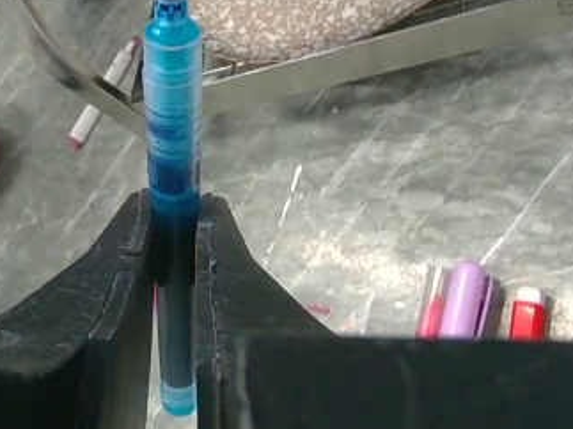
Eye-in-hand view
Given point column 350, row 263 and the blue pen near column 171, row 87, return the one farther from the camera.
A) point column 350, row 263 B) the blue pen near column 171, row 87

A) point column 350, row 263

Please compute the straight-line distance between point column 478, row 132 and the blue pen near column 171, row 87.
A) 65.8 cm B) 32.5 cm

B) 32.5 cm

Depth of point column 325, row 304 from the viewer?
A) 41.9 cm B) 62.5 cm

A) 41.9 cm

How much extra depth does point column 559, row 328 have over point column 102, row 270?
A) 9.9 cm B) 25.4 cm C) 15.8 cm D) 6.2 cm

B) 25.4 cm

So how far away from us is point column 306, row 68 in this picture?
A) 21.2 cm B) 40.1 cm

B) 40.1 cm

